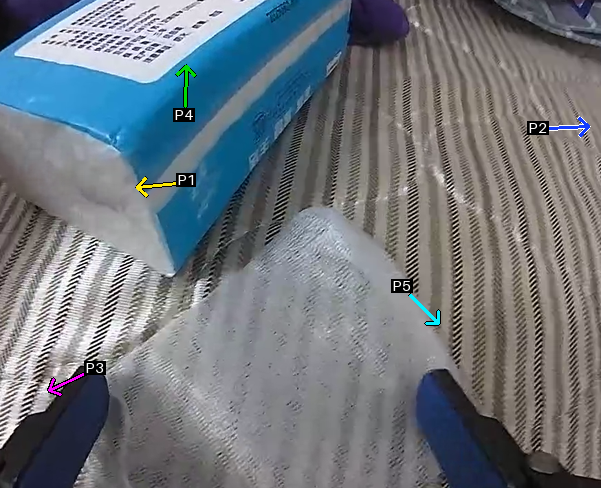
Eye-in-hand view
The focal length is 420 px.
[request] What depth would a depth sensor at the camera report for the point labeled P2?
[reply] 20.8 centimetres.
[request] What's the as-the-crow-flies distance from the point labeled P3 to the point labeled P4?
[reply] 10.5 centimetres.
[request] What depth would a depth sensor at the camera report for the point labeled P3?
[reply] 10.9 centimetres.
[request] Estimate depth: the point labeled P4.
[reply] 10.2 centimetres.
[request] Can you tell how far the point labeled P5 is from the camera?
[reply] 13.1 centimetres.
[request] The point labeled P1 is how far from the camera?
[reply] 9.6 centimetres.
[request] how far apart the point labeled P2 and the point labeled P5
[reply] 18.1 centimetres.
